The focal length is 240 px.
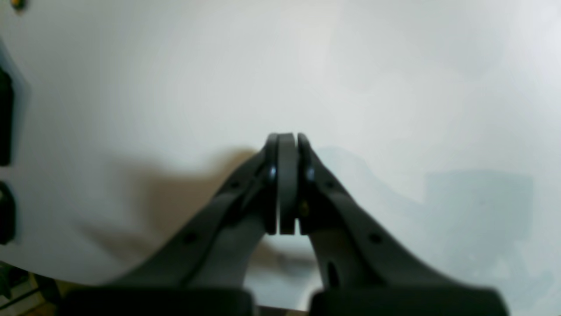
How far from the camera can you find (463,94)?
0.116 metres

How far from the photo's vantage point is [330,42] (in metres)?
0.140

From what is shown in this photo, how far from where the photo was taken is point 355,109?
0.140 m

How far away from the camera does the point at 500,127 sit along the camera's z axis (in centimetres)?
11.3

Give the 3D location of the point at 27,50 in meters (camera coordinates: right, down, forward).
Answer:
(-0.303, -0.130, 0.272)

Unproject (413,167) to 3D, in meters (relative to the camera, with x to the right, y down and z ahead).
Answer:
(0.071, 0.004, 0.132)

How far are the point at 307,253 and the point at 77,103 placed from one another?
27.9 centimetres

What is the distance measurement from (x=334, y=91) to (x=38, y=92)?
1.146ft

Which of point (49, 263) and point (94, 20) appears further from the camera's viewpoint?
point (49, 263)

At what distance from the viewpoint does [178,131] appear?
206mm

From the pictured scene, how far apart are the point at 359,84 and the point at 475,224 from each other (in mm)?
97

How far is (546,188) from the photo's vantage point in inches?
4.28

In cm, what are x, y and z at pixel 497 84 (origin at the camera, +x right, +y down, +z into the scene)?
(9.9, -3.5, 11.0)

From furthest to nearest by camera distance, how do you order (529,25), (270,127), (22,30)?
(22,30), (270,127), (529,25)

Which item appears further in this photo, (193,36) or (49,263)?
(49,263)

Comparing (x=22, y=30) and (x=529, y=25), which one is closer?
(x=529, y=25)

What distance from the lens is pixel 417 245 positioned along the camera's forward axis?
0.454 ft

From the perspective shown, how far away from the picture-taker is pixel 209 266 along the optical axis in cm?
6.0

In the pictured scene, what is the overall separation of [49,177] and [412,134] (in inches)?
15.90

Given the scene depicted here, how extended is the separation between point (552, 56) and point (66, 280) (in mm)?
533

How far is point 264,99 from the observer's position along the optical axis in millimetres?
165

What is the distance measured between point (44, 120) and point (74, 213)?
117 mm

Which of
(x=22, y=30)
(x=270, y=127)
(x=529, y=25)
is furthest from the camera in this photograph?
(x=22, y=30)
